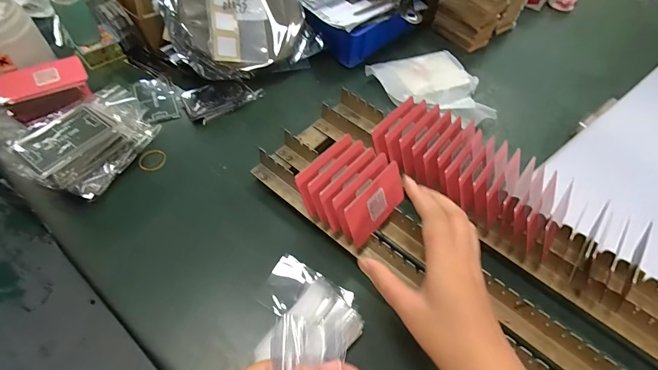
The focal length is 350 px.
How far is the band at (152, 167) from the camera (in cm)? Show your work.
Endpoints: (137, 160), (166, 160)
Real size ≈ 3.7 cm
Apparent size = 166 − 137 = 29 px
Distance from the camera = focal length × real size / apparent size = 350 × 3.7 / 29 = 44.7 cm
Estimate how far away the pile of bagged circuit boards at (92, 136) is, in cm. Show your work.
Endpoints: (15, 172), (146, 109)
Real size ≈ 17.3 cm
Apparent size = √((146 − 15)² + (172 − 109)²) = 145 px
Distance from the camera = focal length × real size / apparent size = 350 × 17.3 / 145 = 41.8 cm
